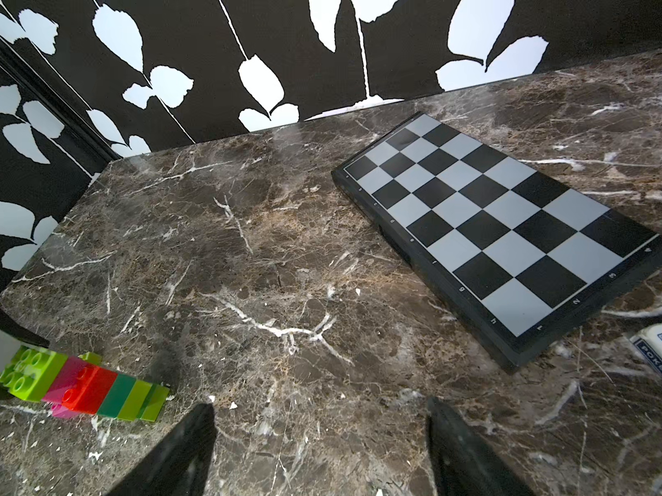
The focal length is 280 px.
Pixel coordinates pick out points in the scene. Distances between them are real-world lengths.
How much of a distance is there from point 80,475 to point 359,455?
11.72 inches

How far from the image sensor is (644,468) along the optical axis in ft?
0.574

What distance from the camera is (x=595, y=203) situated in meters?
0.245

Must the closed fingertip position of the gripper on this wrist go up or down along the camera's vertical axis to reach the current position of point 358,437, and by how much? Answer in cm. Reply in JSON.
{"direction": "down", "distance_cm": 9.1}

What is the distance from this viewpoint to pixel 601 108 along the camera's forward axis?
0.336 m

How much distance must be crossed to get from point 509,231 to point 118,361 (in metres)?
0.466

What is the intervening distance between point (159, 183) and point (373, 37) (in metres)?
0.483

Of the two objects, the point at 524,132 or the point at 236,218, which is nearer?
the point at 524,132

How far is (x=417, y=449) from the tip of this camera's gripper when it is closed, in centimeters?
16.1

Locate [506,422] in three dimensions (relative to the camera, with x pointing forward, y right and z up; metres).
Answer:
(0.204, 0.126, -0.118)

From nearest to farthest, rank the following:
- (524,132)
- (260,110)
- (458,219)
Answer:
(458,219)
(524,132)
(260,110)

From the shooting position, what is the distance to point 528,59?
0.422 metres

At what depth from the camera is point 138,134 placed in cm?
68.3

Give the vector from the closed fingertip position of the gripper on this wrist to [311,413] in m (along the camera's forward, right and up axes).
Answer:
(0.150, -0.014, -0.085)

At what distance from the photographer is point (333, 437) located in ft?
0.752

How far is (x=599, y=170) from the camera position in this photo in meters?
0.293

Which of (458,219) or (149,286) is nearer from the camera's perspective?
(458,219)

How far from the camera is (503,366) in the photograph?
220 millimetres

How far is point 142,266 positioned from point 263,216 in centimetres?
22.0

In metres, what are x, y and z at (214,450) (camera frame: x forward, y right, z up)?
(0.249, -0.108, -0.176)

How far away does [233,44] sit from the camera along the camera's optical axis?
0.487 meters

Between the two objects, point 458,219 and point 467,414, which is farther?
point 458,219

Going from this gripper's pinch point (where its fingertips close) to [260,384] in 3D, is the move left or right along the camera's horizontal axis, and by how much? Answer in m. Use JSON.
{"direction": "left", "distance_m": 0.067}

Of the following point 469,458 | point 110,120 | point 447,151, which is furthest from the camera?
point 110,120

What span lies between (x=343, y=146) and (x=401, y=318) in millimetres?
280

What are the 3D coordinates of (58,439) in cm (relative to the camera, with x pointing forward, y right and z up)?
(30.4, -32.0, -20.9)

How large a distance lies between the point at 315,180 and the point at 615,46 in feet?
1.414
